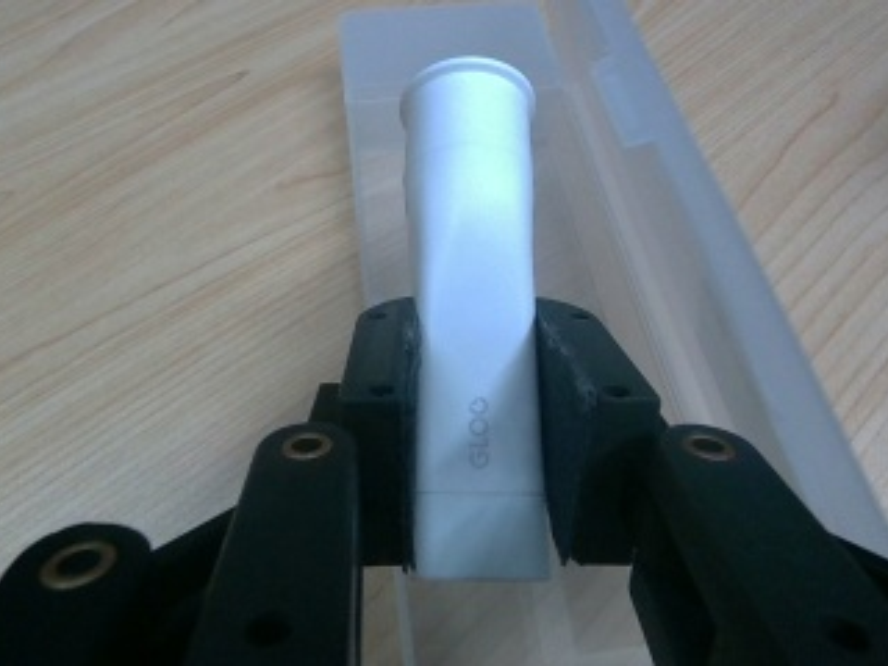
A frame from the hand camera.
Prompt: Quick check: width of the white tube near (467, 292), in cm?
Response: roughly 1.9 cm

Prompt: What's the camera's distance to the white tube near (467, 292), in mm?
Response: roughly 102 mm

